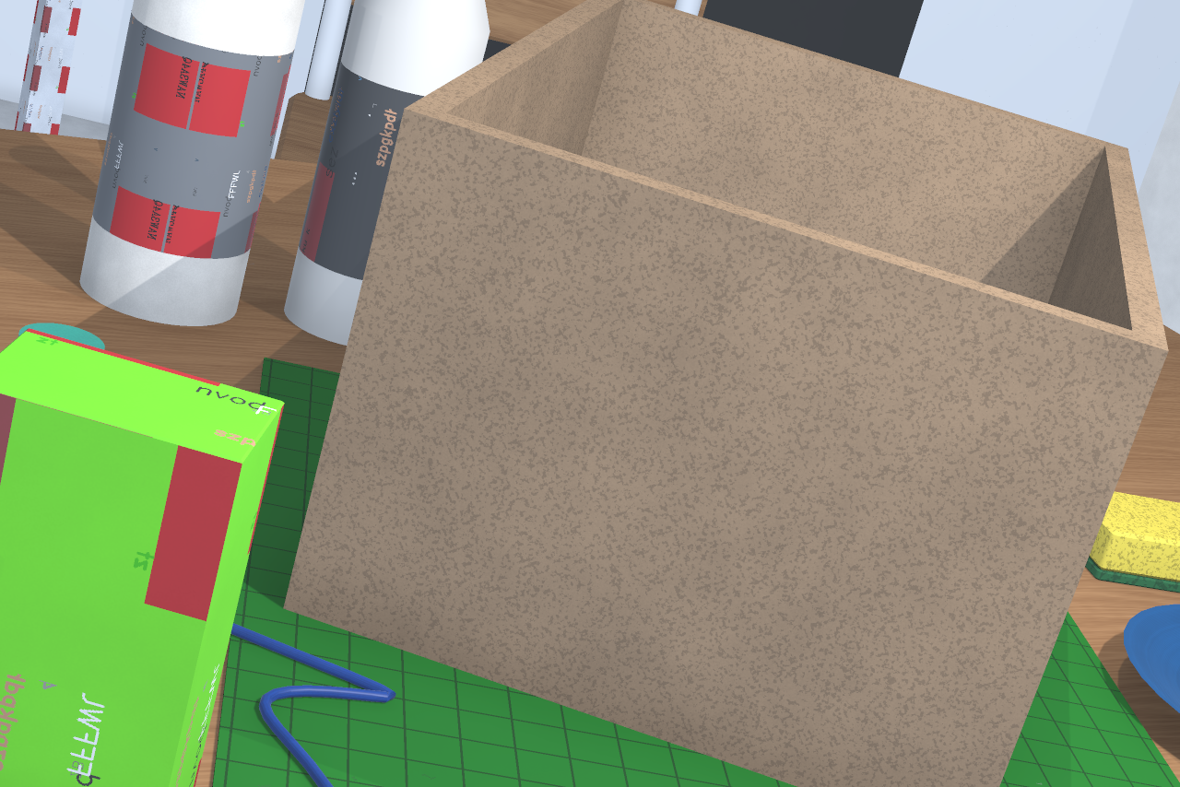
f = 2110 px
Q: depth from camera for point (677, 178)
[m] Round it.
A: 1.19
Q: Which of point (449, 155) or point (194, 73) is the shorter distance from the camera?
A: point (449, 155)
Q: What depth would a depth sensor at the camera report for point (515, 578), in m? Round it.
A: 0.85
Q: Next: point (849, 530) or point (106, 95), which is closer to the camera?
A: point (849, 530)
